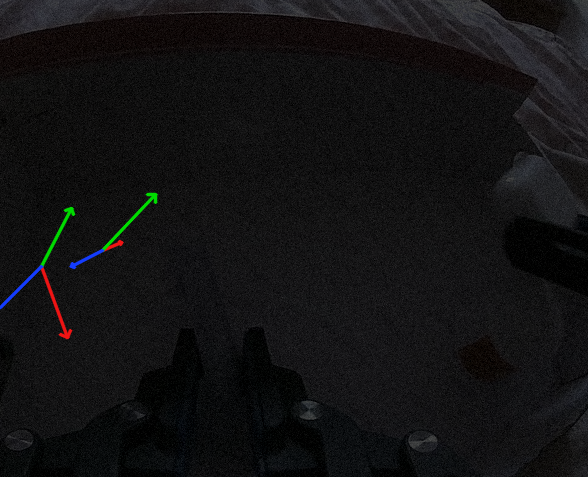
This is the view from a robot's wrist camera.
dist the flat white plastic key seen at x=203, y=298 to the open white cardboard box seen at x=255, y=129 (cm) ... 8.5
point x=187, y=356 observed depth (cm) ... 10.0
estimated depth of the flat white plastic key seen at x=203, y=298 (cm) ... 11.2
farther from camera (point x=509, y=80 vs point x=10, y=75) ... point x=509, y=80
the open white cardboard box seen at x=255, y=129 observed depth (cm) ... 16.2
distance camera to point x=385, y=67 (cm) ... 15.0
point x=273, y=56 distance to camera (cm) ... 13.2
